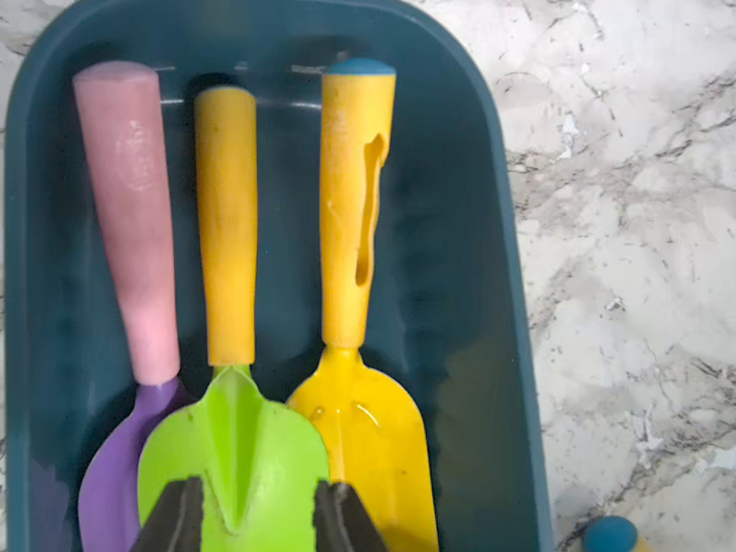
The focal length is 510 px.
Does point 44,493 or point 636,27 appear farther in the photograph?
point 636,27

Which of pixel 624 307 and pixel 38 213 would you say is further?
pixel 624 307

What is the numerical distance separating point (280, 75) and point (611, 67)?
0.692 ft

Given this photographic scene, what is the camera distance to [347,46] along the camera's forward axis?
0.618ft

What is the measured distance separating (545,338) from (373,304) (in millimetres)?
101

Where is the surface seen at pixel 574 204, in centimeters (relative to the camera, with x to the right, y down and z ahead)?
(10.6, -3.8, 30.0)

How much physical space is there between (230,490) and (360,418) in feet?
0.196

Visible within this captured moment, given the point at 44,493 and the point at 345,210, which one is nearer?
the point at 44,493

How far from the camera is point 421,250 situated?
0.752 ft

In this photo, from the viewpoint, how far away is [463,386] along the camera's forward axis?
0.215 m

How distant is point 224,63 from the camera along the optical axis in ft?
0.602

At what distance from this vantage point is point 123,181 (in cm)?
14.5

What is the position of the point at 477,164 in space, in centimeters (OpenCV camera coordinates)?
(3.9, -3.9, 19.8)

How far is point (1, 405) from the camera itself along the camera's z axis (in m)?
0.170

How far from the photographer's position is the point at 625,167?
0.318 m

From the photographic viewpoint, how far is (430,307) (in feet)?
0.748

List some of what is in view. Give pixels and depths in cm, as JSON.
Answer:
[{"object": "storage box", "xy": [481, 306], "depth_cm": 20.4}]

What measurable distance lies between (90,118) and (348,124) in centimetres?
8.8
